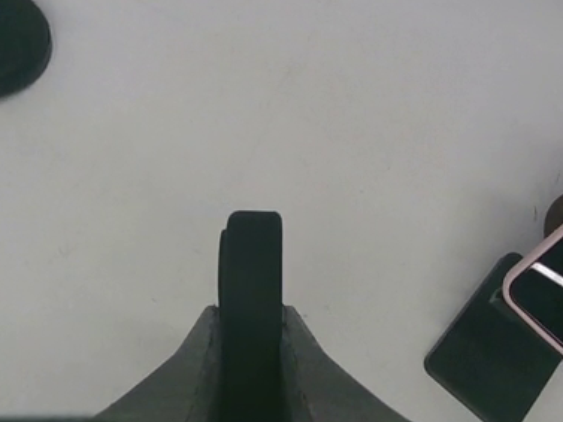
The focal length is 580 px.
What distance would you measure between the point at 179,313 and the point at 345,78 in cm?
23.5

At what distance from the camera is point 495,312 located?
1.303 feet

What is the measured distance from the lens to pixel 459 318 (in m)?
0.393

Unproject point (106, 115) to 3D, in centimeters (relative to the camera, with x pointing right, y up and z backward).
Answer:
(-12.8, 7.0, -42.6)

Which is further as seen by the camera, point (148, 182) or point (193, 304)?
point (148, 182)

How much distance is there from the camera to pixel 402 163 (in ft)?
1.474

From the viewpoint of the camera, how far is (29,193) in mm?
389

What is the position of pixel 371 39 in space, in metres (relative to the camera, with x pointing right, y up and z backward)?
(0.075, 0.144, -0.503)

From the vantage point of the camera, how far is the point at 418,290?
1.320ft

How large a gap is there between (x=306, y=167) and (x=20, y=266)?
8.24 inches

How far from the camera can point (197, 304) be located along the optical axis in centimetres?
37.2

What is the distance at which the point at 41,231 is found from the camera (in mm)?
378

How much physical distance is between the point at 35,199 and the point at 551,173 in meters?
0.388

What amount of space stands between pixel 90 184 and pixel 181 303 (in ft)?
0.351

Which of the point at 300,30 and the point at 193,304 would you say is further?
the point at 300,30

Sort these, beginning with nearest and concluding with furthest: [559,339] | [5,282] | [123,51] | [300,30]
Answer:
[559,339], [5,282], [123,51], [300,30]

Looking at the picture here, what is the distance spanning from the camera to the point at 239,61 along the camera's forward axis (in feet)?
1.537

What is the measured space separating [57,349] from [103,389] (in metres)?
0.038

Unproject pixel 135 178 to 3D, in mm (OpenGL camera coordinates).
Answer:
(-103, 23, -407)

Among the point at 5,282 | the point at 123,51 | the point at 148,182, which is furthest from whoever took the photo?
the point at 123,51

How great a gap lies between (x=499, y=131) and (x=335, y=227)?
0.168m

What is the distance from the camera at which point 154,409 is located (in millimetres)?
80
